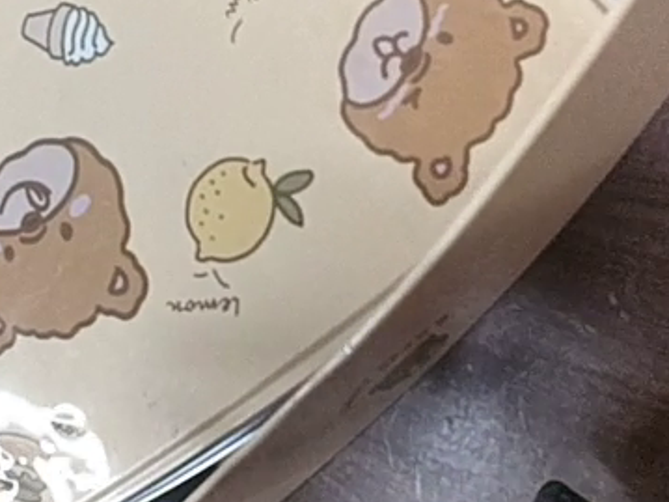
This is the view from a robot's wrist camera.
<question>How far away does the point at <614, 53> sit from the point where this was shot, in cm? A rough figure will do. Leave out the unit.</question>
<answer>8</answer>
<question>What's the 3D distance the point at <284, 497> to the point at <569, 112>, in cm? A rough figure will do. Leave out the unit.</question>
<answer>12</answer>
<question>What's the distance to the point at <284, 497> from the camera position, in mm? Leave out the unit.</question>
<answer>163</answer>
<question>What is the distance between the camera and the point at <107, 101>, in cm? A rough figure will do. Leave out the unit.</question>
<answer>12</answer>
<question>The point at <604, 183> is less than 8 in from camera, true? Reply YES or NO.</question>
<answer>YES.</answer>
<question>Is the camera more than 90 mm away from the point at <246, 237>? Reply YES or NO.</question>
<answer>YES.</answer>
